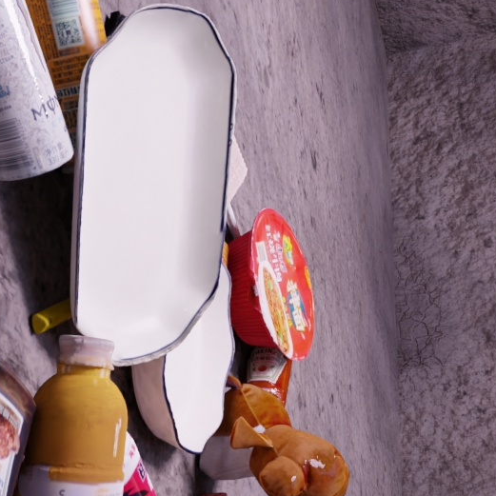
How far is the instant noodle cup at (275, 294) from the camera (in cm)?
108.8
